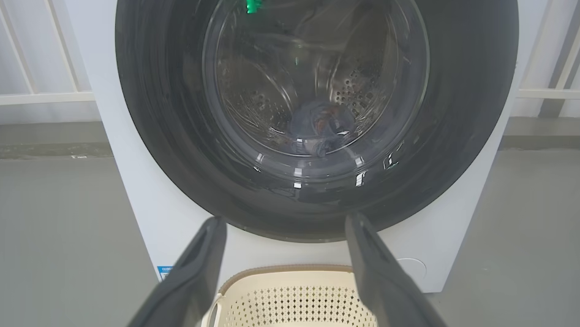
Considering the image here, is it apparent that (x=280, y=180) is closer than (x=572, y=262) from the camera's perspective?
Yes

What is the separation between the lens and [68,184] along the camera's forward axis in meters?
0.881

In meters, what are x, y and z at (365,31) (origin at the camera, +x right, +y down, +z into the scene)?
(0.096, -0.165, 0.371)

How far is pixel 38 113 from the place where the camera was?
105.1cm

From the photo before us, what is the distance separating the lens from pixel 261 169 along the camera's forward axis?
43.2 centimetres

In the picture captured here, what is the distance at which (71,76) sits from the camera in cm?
94.2

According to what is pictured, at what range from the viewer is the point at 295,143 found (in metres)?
0.452

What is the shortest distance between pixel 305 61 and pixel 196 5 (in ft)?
0.493

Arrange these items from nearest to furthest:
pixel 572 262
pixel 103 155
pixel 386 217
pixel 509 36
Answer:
pixel 509 36
pixel 386 217
pixel 572 262
pixel 103 155

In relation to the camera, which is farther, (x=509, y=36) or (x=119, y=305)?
(x=119, y=305)

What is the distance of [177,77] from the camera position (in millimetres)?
361

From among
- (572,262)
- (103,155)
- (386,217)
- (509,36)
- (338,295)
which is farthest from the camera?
(103,155)

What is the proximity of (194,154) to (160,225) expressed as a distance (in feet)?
0.519

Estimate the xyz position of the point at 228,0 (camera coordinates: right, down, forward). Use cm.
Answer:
(-7.0, -18.7, 34.3)

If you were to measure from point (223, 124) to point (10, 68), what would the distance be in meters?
1.011

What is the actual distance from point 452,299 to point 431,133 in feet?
1.338

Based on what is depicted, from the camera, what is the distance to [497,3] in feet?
1.002

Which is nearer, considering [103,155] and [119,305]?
[119,305]

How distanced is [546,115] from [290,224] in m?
1.531

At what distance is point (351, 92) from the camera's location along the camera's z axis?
0.423 meters

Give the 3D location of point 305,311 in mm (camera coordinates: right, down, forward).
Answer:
(30, 274, 540)

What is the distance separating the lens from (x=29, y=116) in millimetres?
1058

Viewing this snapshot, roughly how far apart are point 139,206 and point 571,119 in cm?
177.4
